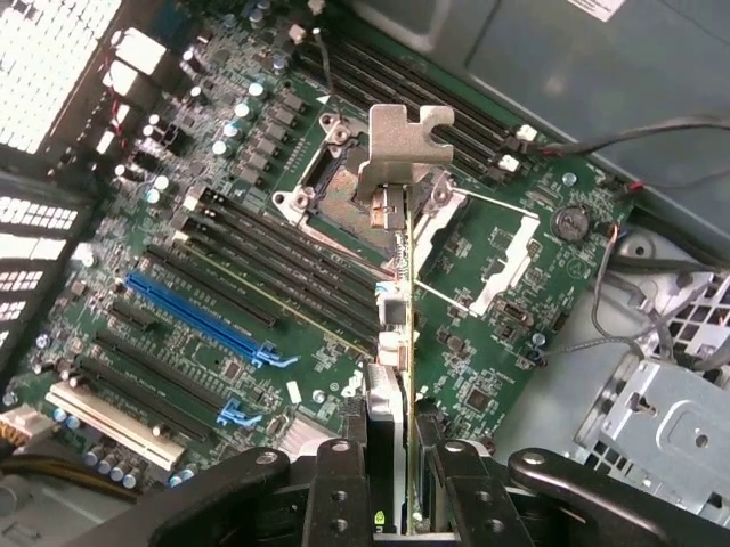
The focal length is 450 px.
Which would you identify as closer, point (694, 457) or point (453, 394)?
point (694, 457)

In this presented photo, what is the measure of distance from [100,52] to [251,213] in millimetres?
115

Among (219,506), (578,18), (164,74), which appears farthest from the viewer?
(164,74)

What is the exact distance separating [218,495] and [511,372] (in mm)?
228

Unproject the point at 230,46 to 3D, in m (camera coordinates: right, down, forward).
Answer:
(-0.081, -0.143, 0.273)

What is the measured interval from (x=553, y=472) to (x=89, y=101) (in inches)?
11.29

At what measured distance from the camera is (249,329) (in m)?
0.276

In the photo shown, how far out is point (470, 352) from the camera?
0.279 m

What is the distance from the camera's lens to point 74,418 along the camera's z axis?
269 mm

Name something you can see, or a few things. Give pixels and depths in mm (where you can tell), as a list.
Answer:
- gpu (396, 332)
- processor socket (342, 171): 273 mm

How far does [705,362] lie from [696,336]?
0.058 meters

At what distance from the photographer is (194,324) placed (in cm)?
26.9

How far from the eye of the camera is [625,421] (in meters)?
0.200

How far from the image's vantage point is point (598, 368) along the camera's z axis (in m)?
0.292

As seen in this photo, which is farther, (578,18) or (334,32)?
(334,32)

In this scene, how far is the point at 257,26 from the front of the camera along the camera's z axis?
27.2 cm

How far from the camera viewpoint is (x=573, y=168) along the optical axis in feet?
0.910

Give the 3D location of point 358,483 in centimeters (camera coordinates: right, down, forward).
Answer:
(-0.1, 4.1, 9.0)
